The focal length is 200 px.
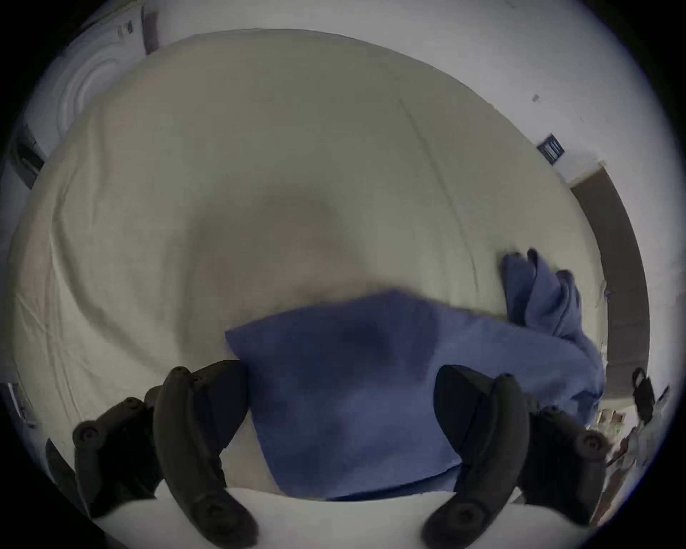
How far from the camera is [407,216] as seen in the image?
0.148 m

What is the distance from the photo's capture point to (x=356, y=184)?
0.469 feet

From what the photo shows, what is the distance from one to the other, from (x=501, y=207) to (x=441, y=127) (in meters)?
0.135

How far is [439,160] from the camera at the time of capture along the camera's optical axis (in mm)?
181

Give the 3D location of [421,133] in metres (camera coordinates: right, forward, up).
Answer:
(0.091, 0.188, 0.165)

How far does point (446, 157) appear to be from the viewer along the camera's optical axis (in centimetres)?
18.7

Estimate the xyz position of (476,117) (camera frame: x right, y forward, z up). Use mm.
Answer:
(284, 282, 336)

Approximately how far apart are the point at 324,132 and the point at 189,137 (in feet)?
0.406

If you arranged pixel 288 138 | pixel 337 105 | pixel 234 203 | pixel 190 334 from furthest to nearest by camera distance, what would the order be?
pixel 337 105
pixel 288 138
pixel 234 203
pixel 190 334

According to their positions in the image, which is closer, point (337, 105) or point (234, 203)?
point (234, 203)

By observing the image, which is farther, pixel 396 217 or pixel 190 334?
pixel 396 217

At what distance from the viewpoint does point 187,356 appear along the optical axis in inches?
3.57

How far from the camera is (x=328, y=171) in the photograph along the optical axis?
139mm

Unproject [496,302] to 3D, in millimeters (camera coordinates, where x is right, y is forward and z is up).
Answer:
(145, 156, -26)

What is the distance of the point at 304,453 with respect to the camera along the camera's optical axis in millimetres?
95

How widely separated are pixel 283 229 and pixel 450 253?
0.425 feet

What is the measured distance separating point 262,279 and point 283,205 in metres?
0.050

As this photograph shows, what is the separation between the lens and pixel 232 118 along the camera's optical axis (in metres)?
0.131

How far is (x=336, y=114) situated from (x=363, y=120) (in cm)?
2.9

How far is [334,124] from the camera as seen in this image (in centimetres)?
15.5

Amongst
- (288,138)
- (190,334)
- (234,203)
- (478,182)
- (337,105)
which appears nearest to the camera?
(190,334)

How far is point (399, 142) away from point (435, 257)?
0.122 metres

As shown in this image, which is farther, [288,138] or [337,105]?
[337,105]
